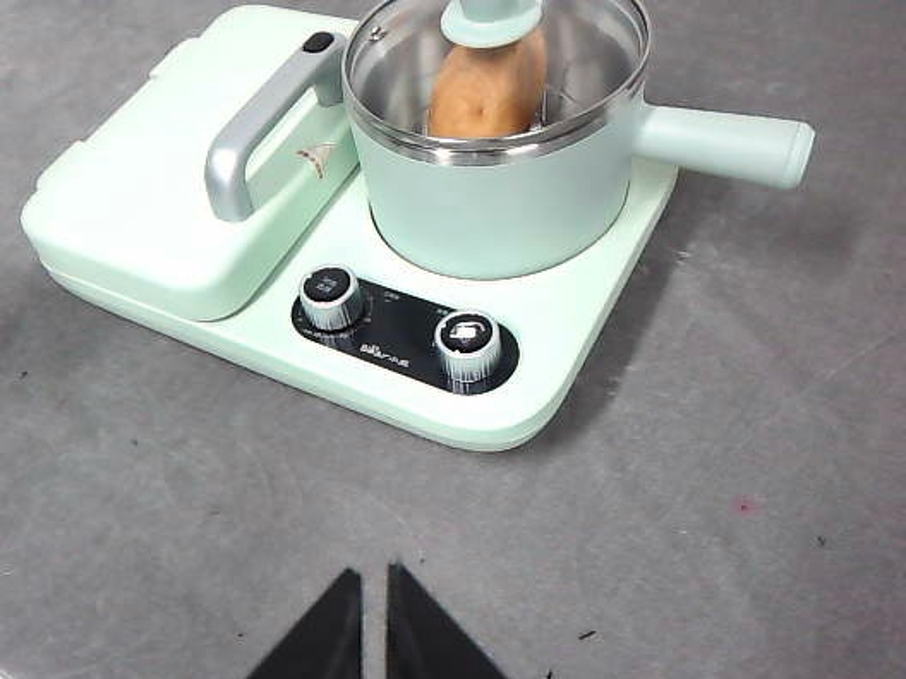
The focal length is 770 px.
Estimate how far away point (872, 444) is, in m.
0.399
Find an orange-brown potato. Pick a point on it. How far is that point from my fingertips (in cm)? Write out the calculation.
Where the fingertips would meet: pixel (376, 594), depth ≈ 12.3 cm
Orange-brown potato: pixel (488, 93), depth ≈ 39.6 cm
Ahead = object depth - fingertip depth = 39.6 - 12.3 = 27.3 cm
Right of the fingertips ≈ 5.9 cm
Down from the fingertips ≈ -19.1 cm
Straight-line distance = sqrt(ahead^2 + right^2 + down^2) = sqrt(27.3^2 + 5.9^2 + (-19.1)^2) = 33.8 cm
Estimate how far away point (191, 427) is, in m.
0.479
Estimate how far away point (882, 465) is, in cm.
39.1
